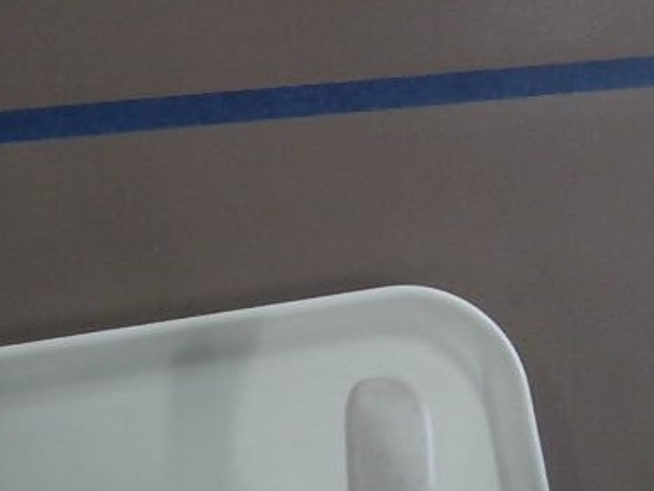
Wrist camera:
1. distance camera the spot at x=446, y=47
I'd estimate 9.9 inches.
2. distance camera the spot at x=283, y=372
I'd estimate 8.7 inches.
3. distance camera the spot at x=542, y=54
I'd estimate 9.9 inches.
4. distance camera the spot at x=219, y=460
I'd estimate 8.4 inches.
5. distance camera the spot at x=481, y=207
I'd estimate 9.4 inches.
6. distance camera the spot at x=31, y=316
I'd estimate 8.7 inches.
